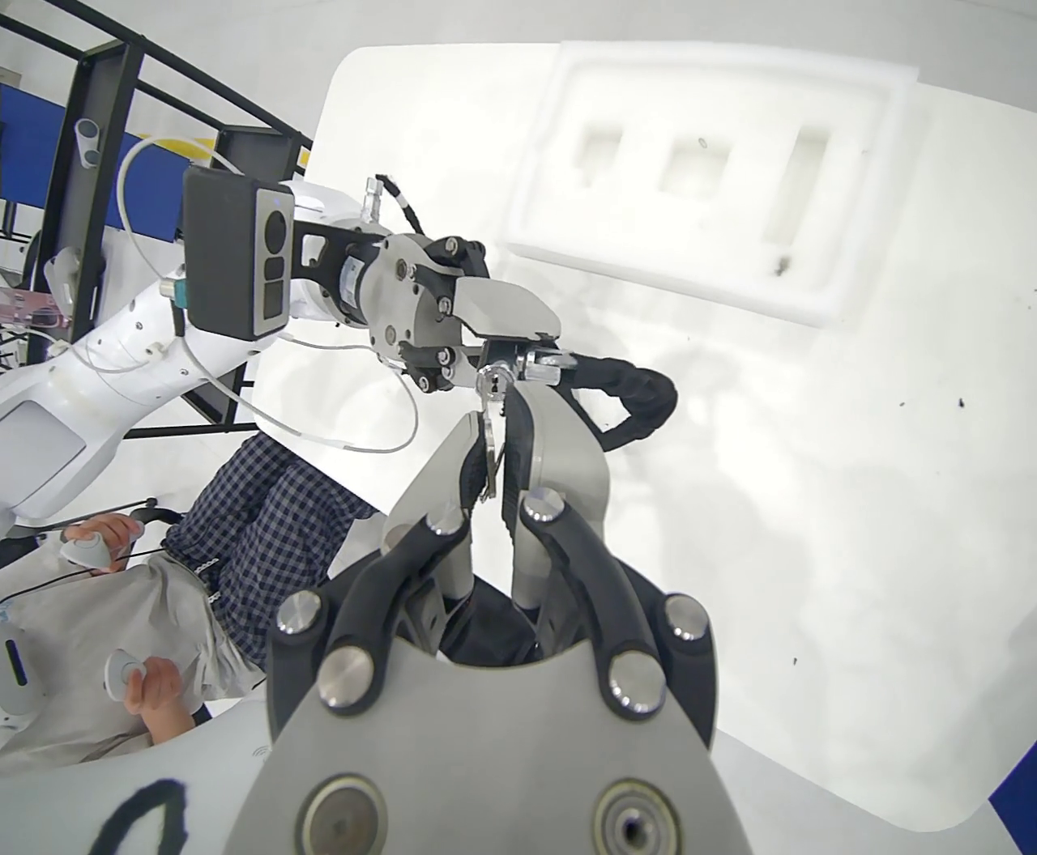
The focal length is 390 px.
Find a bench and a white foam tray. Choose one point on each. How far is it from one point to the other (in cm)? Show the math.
Bench: pixel (809, 503), depth ≈ 32.6 cm
White foam tray: pixel (731, 251), depth ≈ 31.9 cm
Offset across the image ≈ 22.9 cm
Depth offset = 32.6 - 31.9 = 0.7 cm
Distance = √(offset across the image² + depth offset²) = √(22.9² + 0.7²) = 22.9 cm
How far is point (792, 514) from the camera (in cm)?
33.1
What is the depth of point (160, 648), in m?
0.618
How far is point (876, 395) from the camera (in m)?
0.303
